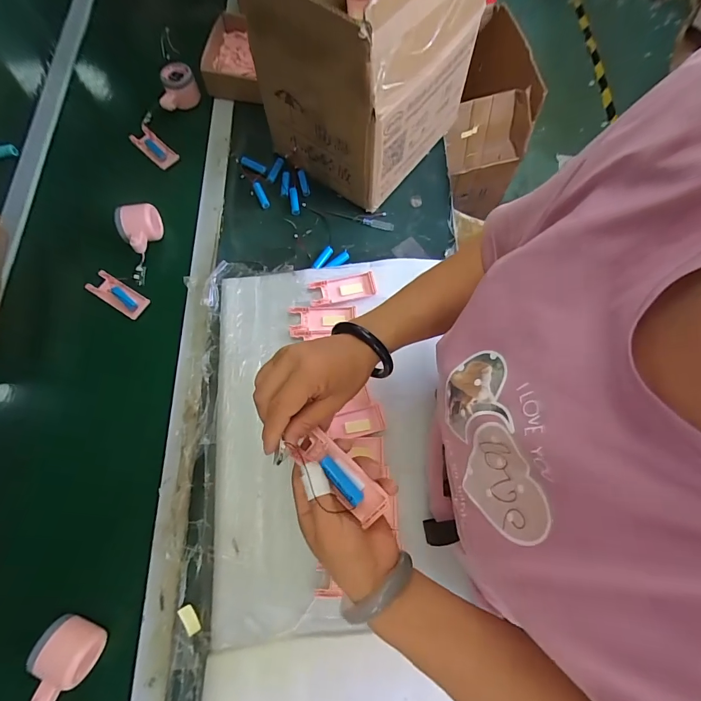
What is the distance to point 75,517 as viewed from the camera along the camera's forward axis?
62.9cm

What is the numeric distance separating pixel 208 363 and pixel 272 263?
0.197 meters

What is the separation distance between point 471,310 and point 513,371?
0.197 feet

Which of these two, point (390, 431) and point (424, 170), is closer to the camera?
point (390, 431)

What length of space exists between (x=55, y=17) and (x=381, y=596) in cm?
154.7

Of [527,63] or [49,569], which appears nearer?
[49,569]

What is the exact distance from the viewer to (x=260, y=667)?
0.448m

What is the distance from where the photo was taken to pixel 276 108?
23.64 inches

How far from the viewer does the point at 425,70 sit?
511mm

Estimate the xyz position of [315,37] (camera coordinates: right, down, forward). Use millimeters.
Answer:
(-39, -351, 428)

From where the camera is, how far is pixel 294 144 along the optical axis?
2.104 ft

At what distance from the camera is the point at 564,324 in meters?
0.242

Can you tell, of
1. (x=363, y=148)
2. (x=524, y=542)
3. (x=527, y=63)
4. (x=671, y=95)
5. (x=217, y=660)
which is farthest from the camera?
(x=527, y=63)

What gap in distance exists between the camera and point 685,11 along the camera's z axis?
1844 mm

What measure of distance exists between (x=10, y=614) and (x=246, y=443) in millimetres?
416

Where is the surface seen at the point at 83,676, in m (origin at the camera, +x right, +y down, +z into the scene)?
(-0.301, 0.367, 0.430)

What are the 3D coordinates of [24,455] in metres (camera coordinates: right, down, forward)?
(-0.520, 0.168, 0.610)

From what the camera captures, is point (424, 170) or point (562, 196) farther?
point (424, 170)

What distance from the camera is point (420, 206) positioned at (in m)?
0.673

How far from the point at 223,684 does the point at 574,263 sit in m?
0.565

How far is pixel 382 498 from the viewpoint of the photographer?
1.086 feet

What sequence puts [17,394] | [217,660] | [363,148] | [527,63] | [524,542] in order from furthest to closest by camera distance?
[527,63] → [17,394] → [363,148] → [217,660] → [524,542]

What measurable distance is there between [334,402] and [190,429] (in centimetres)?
30.6
